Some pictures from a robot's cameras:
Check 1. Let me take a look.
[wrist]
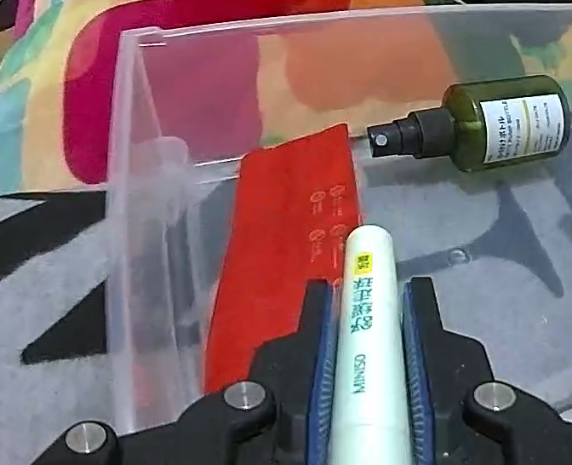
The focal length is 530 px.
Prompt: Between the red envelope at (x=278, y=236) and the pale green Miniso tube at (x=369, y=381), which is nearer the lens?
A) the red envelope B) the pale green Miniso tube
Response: B) the pale green Miniso tube

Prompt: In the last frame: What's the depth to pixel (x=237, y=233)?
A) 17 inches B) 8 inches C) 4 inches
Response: B) 8 inches

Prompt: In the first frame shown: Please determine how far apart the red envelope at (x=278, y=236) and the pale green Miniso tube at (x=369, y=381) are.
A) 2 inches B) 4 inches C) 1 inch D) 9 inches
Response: B) 4 inches

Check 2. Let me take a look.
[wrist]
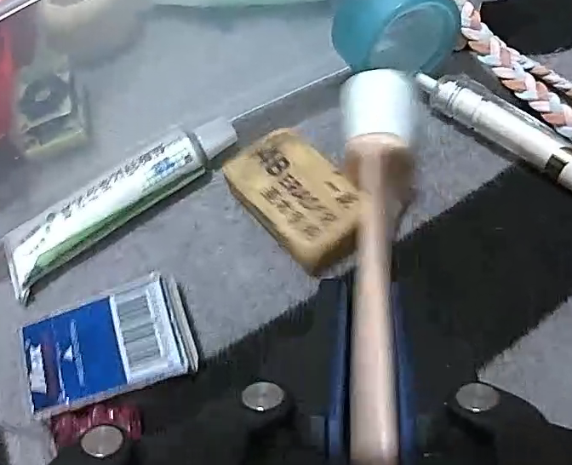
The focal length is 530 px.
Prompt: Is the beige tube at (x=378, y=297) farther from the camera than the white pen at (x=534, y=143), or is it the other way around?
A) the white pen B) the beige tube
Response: A) the white pen

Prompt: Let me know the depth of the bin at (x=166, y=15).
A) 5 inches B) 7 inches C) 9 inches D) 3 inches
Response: A) 5 inches

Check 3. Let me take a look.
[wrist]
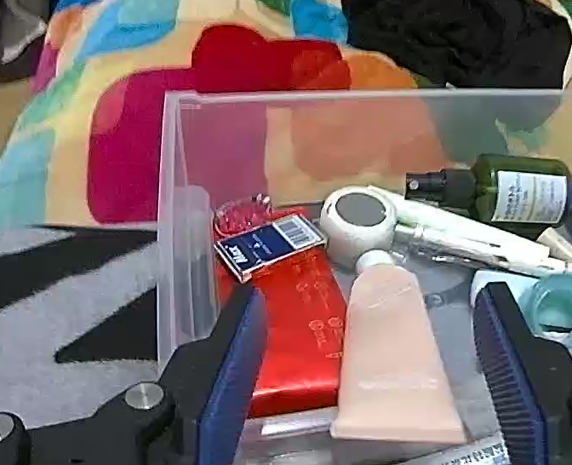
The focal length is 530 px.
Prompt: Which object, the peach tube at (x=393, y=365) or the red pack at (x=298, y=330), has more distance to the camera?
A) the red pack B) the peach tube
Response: A) the red pack

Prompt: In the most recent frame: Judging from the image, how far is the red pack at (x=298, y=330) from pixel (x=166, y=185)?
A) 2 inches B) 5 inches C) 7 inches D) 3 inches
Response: D) 3 inches

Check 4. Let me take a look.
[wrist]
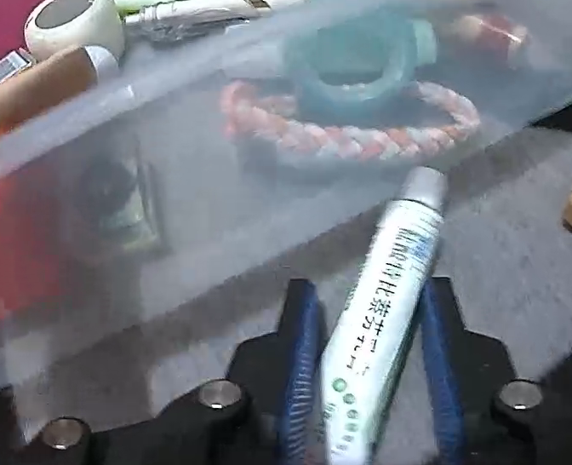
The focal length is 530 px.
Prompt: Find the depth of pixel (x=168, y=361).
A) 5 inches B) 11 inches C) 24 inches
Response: A) 5 inches

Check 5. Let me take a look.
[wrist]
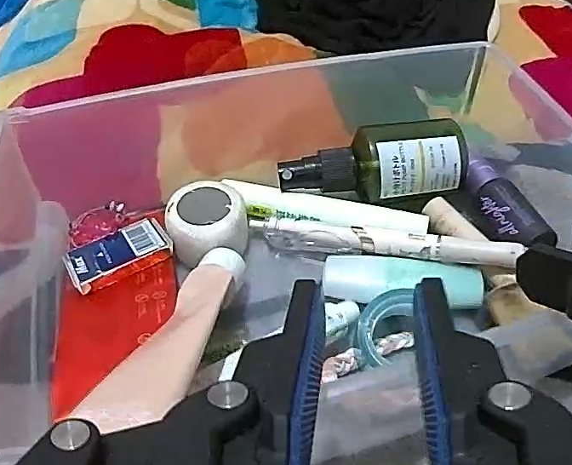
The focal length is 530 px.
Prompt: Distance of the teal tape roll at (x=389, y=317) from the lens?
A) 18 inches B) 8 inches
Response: B) 8 inches

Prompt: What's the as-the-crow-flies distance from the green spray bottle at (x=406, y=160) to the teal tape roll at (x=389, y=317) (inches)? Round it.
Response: 3 inches

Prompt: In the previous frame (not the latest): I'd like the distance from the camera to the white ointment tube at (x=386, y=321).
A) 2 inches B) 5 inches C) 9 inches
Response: B) 5 inches

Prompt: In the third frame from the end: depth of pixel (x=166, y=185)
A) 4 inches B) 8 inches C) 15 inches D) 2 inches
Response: B) 8 inches

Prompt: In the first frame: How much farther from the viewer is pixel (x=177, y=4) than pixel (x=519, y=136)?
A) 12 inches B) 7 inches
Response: B) 7 inches

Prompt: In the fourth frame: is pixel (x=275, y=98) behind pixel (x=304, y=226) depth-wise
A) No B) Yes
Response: A) No

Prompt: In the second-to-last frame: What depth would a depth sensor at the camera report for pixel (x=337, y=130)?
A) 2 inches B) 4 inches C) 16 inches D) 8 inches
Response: B) 4 inches

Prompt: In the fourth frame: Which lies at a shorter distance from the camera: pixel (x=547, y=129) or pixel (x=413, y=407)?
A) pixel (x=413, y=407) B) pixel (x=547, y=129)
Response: A) pixel (x=413, y=407)

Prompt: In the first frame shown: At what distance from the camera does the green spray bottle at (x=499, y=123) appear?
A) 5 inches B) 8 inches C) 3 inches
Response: B) 8 inches

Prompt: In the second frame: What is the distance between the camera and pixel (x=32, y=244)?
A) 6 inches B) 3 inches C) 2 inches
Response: A) 6 inches

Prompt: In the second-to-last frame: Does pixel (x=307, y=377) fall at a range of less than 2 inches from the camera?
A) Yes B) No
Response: B) No

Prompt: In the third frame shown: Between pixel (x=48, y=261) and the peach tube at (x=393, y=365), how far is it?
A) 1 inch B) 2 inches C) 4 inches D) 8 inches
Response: D) 8 inches

